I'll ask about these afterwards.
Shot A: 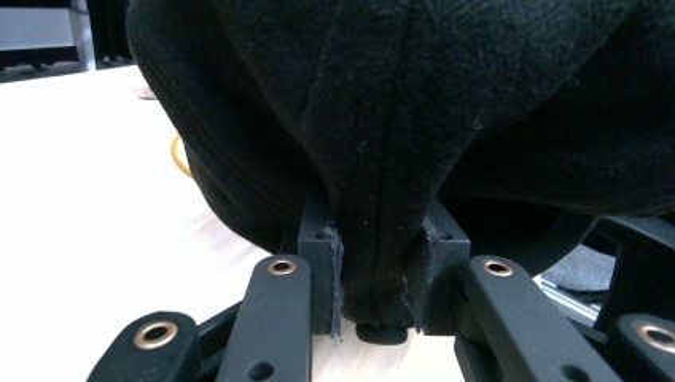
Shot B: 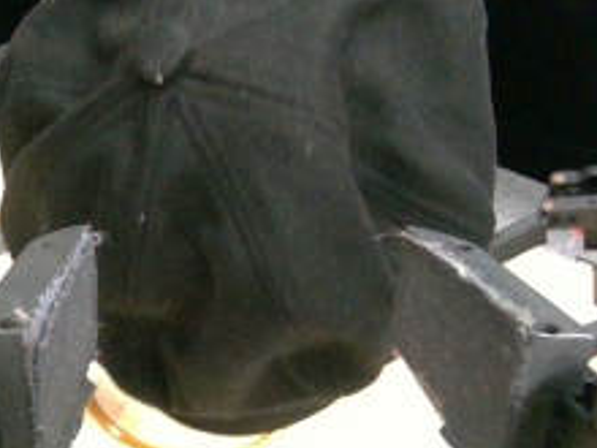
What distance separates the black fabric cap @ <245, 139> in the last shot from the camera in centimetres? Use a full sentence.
The camera sees the black fabric cap @ <245, 139> in the last shot at a depth of 17.5 cm.
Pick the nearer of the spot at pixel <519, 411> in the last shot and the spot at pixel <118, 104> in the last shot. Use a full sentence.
Weighing the spot at pixel <519, 411> in the last shot against the spot at pixel <118, 104> in the last shot for camera distance, the nearer is the spot at pixel <519, 411> in the last shot.
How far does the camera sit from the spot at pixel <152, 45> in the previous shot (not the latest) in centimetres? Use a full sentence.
From the lens, the spot at pixel <152, 45> in the previous shot (not the latest) is about 10.2 cm away.
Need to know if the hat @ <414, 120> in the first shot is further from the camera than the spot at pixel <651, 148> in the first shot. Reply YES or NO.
NO
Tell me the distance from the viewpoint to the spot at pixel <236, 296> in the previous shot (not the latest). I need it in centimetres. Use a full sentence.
The spot at pixel <236, 296> in the previous shot (not the latest) sits 24.6 cm from the camera.
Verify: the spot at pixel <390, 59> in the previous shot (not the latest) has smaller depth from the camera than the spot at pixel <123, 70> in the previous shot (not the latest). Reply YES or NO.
YES
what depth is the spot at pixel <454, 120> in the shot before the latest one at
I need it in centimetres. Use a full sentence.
The image puts the spot at pixel <454, 120> in the shot before the latest one at a depth of 6.2 cm.
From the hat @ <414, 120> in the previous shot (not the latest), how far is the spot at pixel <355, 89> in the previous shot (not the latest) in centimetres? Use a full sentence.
The distance from the hat @ <414, 120> in the previous shot (not the latest) to the spot at pixel <355, 89> in the previous shot (not the latest) is 1.2 cm.
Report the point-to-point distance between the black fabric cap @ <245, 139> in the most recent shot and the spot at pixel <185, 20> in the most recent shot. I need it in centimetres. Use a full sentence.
The spot at pixel <185, 20> in the most recent shot lies at a distance from the black fabric cap @ <245, 139> in the most recent shot of about 4.2 cm.
